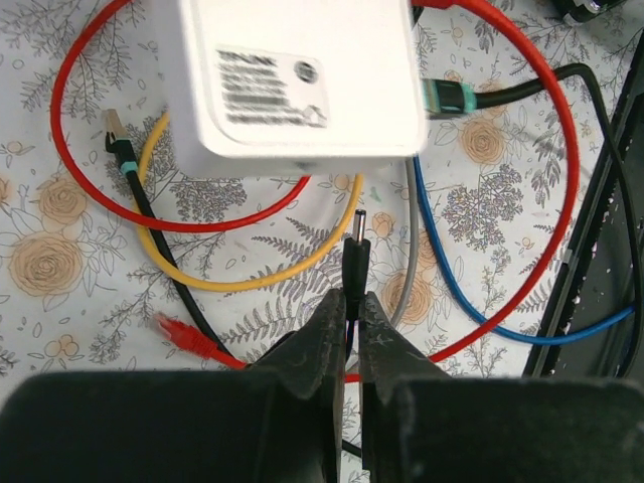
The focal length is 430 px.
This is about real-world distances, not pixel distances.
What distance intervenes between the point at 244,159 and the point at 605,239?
37.5 centimetres

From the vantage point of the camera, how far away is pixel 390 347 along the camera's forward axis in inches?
3.65

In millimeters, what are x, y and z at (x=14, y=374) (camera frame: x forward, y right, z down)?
(267, -180, 79)

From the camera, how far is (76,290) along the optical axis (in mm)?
280

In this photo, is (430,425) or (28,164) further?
(28,164)

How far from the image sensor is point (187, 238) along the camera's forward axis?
0.297 metres

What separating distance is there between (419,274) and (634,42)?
335mm

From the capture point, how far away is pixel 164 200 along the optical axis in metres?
0.298

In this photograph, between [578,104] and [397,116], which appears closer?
[397,116]

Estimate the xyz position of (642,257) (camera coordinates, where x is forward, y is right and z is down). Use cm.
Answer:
(36.5, 28.9, 1.4)

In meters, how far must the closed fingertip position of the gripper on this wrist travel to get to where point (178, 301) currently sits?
0.176

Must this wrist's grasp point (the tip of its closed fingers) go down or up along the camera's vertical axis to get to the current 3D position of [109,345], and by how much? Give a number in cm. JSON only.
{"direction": "down", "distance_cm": 4.5}

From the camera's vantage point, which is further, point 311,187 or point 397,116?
point 311,187

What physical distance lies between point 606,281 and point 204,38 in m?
0.384

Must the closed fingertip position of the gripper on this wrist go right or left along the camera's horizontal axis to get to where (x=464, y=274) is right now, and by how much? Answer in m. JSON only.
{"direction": "right", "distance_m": 0.102}

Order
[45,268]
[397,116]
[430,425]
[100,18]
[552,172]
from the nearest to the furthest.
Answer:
[430,425] → [397,116] → [45,268] → [100,18] → [552,172]

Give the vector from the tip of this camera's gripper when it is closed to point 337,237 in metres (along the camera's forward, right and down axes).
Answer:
(0.148, 0.001, -0.023)

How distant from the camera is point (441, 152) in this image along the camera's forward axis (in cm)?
34.4

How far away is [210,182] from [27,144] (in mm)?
113

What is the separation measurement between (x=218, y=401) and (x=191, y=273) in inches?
10.72

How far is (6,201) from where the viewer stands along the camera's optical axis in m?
0.281

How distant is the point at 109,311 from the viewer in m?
0.282

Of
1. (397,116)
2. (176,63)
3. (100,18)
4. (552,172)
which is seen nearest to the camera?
(176,63)

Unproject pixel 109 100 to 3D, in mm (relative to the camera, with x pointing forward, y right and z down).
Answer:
(301, -142, -95)

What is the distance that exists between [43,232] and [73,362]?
8.3 centimetres

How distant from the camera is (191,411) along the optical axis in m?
0.033

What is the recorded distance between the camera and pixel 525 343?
33.3cm
